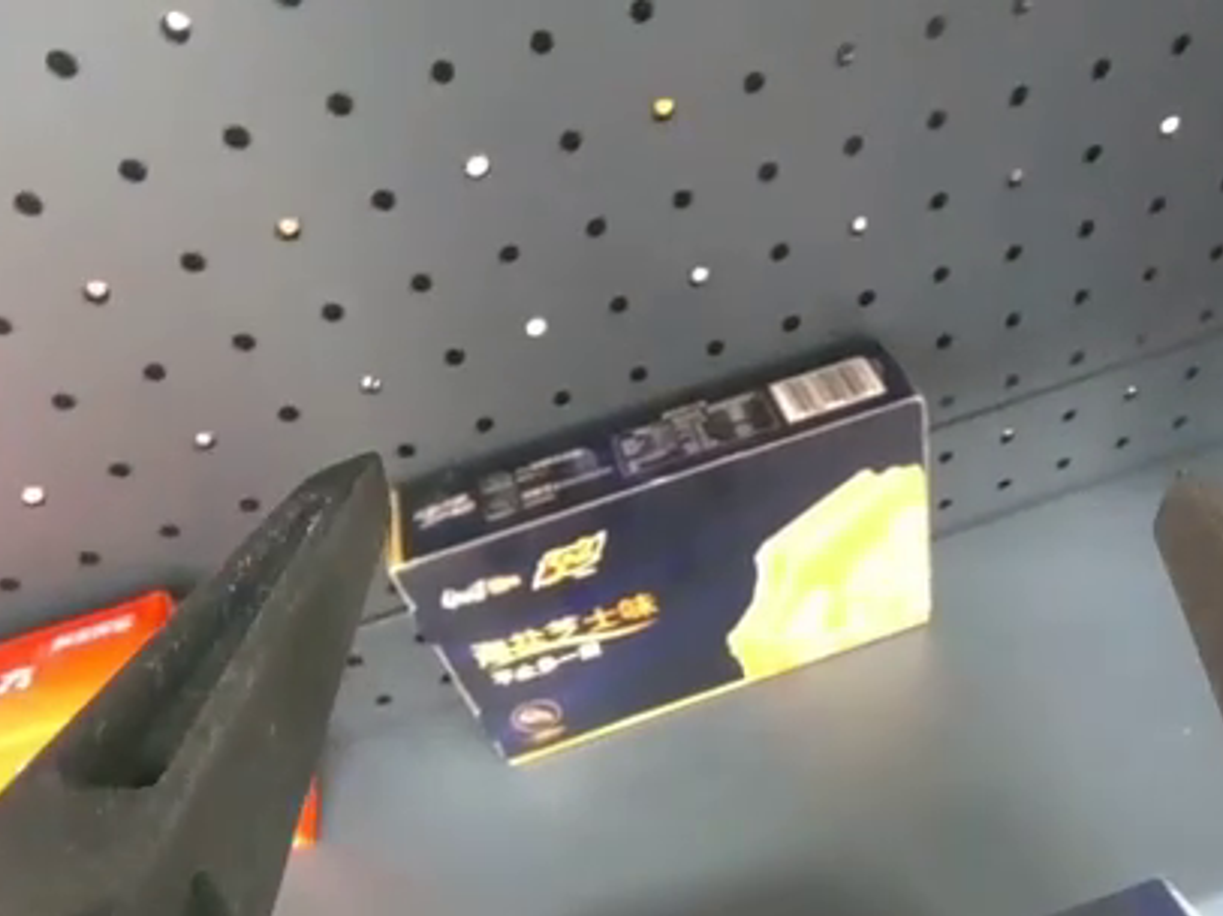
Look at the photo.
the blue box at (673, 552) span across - 10.7 cm
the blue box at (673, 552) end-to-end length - 17.0 cm
